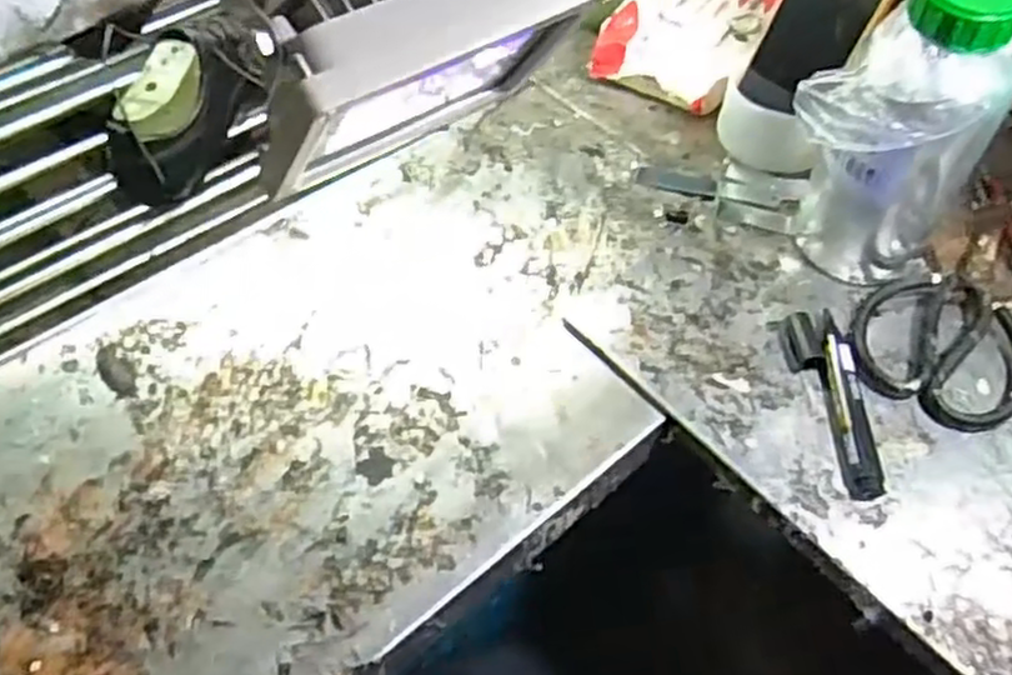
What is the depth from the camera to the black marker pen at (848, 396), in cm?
52.7
